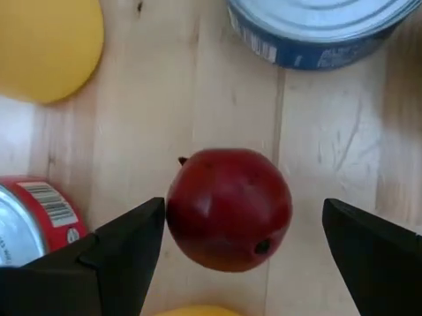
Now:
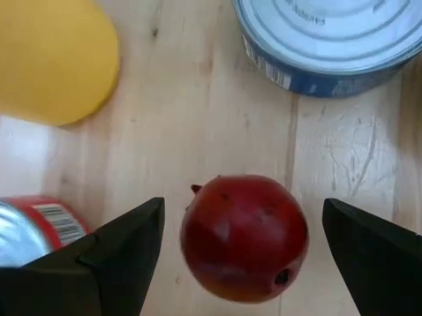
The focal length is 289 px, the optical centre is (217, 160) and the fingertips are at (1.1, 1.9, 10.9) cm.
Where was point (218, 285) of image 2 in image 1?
[203, 256]
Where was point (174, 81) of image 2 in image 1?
[160, 56]
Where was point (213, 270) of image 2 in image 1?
[197, 240]
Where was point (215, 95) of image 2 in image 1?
[201, 70]
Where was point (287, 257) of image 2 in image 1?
[269, 227]
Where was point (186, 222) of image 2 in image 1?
[172, 194]
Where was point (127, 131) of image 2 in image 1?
[113, 109]
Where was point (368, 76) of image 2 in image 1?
[353, 43]
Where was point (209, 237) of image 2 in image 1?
[194, 209]
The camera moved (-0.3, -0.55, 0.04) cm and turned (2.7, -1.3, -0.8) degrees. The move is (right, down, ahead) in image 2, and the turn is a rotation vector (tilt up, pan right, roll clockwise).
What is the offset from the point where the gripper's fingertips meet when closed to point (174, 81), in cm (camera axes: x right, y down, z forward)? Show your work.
Match in image 1: (160, 56)
Lens distortion: small
Corrected for the turn = (160, 56) rotated by (-2.7, 1.3, 0.8) degrees = (169, 71)
Shift in y = 71 - 81 = -10 px
Pixels from centre = 71 - 160 = -89 px
Depth = (focal length * move down - pixels from centre * move ahead) / shift = (289 * (-0.55) - (-89) * 0.04) / (-10) = (-158.95 - (-3.56)) / (-10) = -155.39 / (-10) = 15.5 cm
Right of the camera = (x - centre x) * depth / focal length = (174 - 217) * 15.5 / 289 = -2.3 cm
Down from the camera = (y - centre y) * depth / focal length = (81 - 160) * 15.5 / 289 = -4.2 cm
Offset = (right, down, depth) - fingertips = (-2.3, -4.2, 15.5) - (1.1, 1.9, 10.9) = (-3.4, -6.1, 4.6) cm
Would the fingertips close on that exact spot? no
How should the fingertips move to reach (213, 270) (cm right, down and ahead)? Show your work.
Match in image 1: (197, 240)
Lens distortion: small
Corrected for the turn = (197, 240) rotated by (-2.7, 1.3, 0.8) degrees = (202, 254)
Shift in y = 254 - 270 = -16 px
Pixels from centre = 254 - 160 = 94 px
Depth = (focal length * move down - pixels from centre * move ahead) / shift = (289 * (-0.55) - 94 * 0.04) / (-16) = (-158.95 - 3.76) / (-16) = -162.71 / (-16) = 10.2 cm
Right of the camera = (x - centre x) * depth / focal length = (213 - 217) * 10.2 / 289 = -0.1 cm
Down from the camera = (y - centre y) * depth / focal length = (270 - 160) * 10.2 / 289 = 3.9 cm
Offset = (right, down, depth) - fingertips = (-0.1, 3.9, 10.2) - (1.1, 1.9, 10.9) = (-1.2, 2.0, -0.7) cm
Would the fingertips close on that exact spot? maybe
